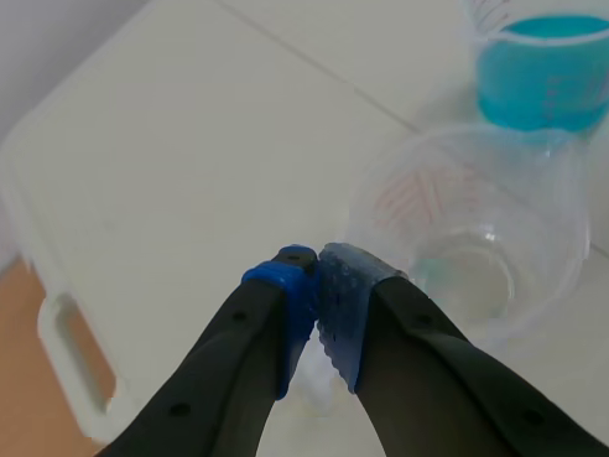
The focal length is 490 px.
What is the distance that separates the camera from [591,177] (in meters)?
0.287

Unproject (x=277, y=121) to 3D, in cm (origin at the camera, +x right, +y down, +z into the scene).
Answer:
(-2.1, -8.3, 38.3)

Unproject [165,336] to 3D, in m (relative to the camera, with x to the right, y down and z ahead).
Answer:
(-0.097, 0.075, 0.331)

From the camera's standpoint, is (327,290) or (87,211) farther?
(87,211)

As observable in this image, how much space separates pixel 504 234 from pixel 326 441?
15.6 centimetres

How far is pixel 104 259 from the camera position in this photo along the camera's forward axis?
37.8 cm

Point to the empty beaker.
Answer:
[477, 240]

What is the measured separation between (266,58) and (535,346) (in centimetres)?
30.2

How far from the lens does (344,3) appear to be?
417 millimetres

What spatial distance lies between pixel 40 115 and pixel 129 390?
325 mm

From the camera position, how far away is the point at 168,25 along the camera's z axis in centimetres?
48.4

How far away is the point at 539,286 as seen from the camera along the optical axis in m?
0.269

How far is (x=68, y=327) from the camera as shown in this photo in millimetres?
375

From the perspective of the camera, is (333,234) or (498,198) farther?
(333,234)

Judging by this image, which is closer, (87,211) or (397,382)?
(397,382)

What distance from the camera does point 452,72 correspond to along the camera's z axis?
0.351 metres

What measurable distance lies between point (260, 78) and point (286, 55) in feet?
0.097

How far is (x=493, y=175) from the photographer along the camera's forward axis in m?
0.302
